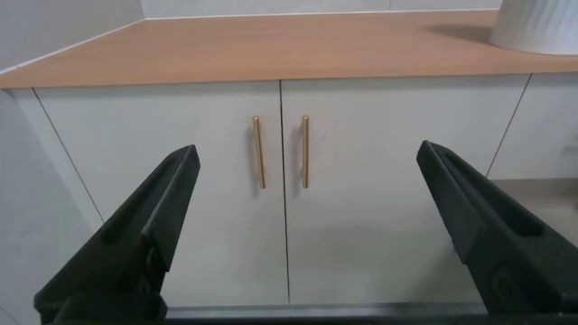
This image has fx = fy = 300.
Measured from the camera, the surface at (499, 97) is 45.3 cm away.
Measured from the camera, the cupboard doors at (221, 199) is 56.9 cm away.
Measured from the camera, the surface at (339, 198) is 57.4 cm away.
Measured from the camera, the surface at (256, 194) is 56.3 cm away.
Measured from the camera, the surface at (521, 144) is 50.8 cm away.
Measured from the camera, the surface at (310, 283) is 75.7 cm away.
